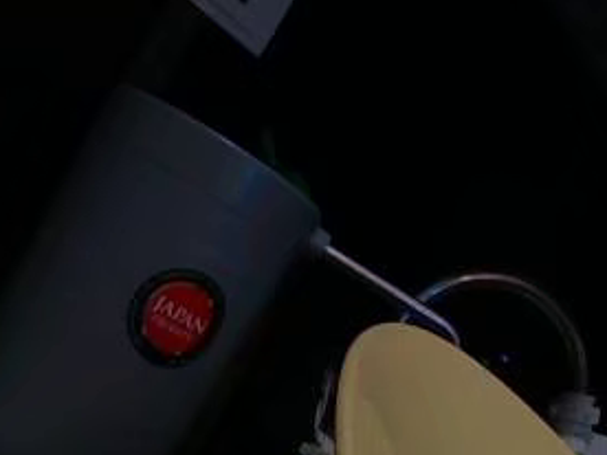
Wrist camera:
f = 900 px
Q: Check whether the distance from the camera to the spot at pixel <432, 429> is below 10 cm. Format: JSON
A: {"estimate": false}
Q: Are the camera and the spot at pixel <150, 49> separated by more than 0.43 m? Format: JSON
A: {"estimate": true}
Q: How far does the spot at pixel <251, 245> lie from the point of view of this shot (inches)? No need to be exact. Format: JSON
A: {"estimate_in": 17}
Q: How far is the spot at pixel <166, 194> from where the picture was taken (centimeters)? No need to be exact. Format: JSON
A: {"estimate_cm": 42}
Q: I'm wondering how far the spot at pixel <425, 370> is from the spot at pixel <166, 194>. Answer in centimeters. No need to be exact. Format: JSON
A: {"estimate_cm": 25}
